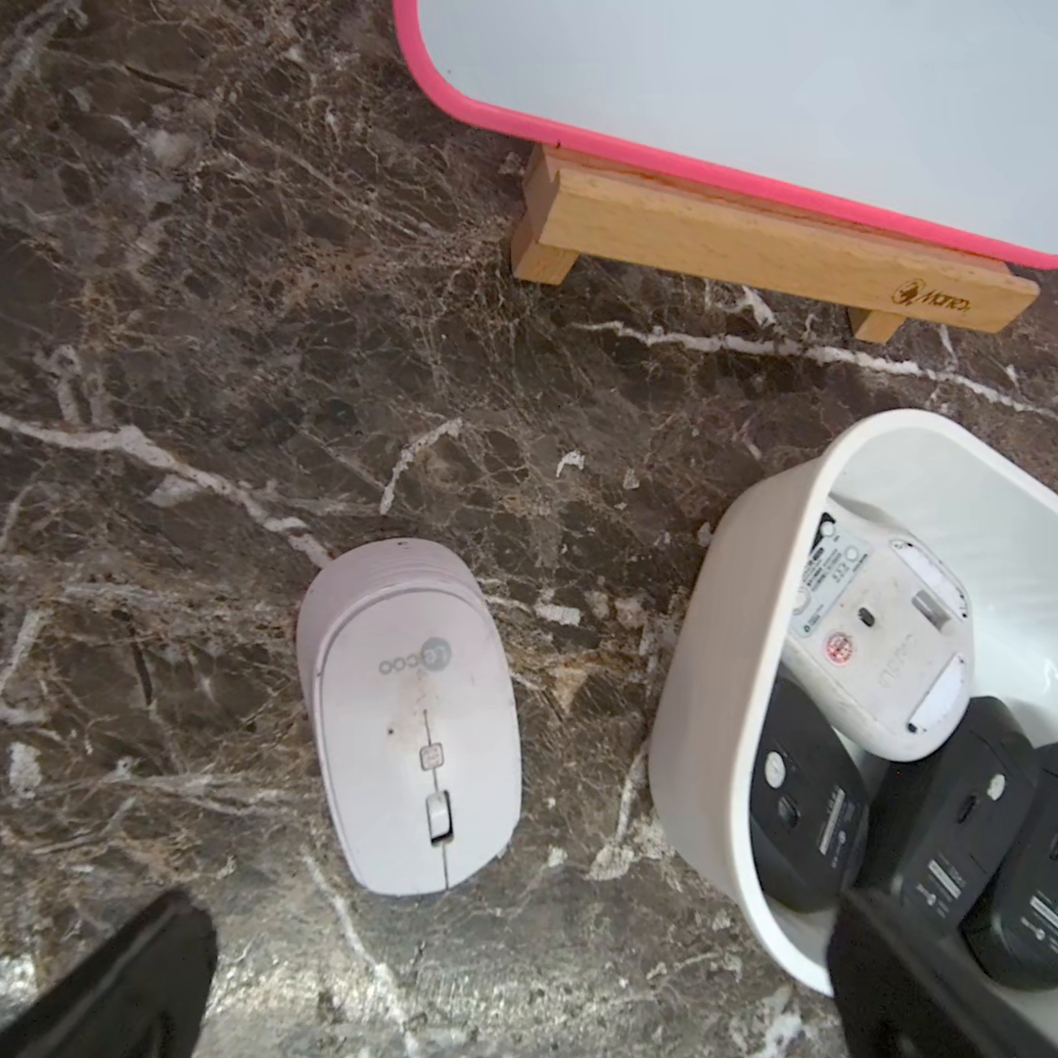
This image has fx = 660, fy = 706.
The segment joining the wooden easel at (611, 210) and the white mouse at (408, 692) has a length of 13.5 centimetres.
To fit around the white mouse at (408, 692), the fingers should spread 5.6 centimetres.
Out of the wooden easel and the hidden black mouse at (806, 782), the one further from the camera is the hidden black mouse.
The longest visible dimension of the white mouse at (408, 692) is 9.8 centimetres.
